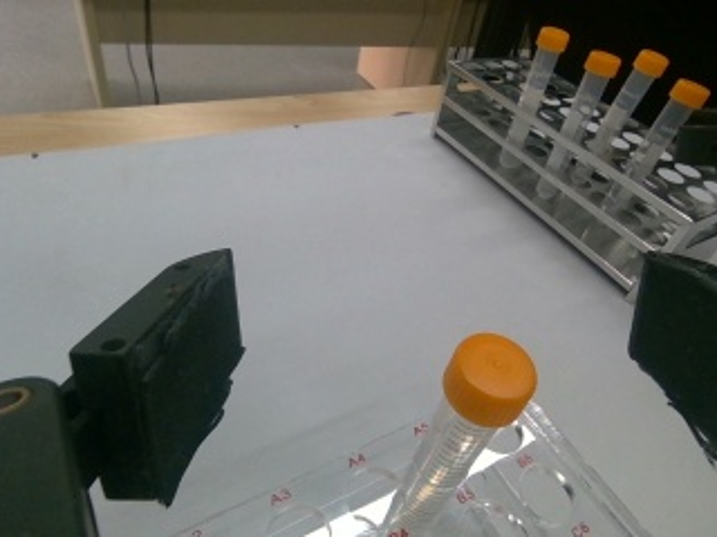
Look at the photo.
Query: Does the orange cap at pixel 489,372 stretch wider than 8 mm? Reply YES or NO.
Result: YES
